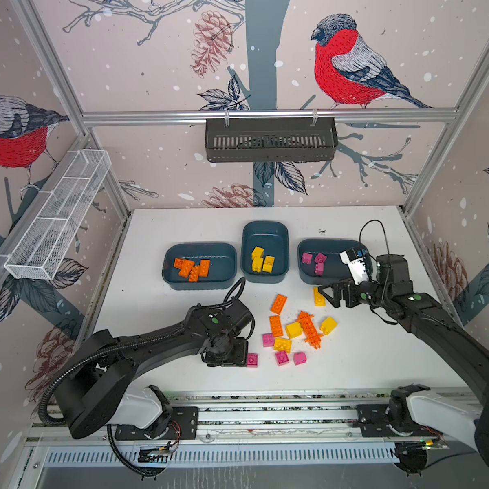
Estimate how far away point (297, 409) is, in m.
0.776
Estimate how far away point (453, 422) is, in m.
0.521
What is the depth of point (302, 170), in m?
1.168
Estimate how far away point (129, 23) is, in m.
0.792
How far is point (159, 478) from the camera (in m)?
0.676
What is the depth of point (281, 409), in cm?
77.6
